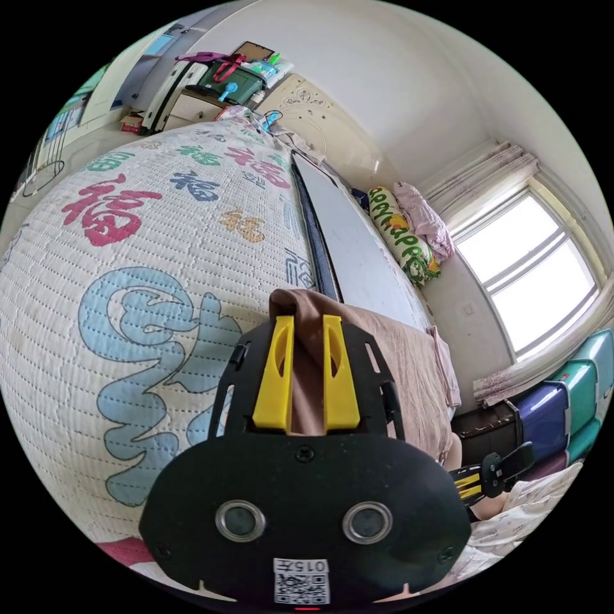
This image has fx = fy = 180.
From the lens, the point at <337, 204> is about 79.0 centimeters away.
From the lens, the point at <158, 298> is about 13.3 centimeters away.
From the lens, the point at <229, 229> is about 23.4 centimeters away.
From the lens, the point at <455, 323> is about 149.6 centimeters away.
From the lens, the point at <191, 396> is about 12.1 centimeters away.
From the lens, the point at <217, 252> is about 20.2 centimeters away.
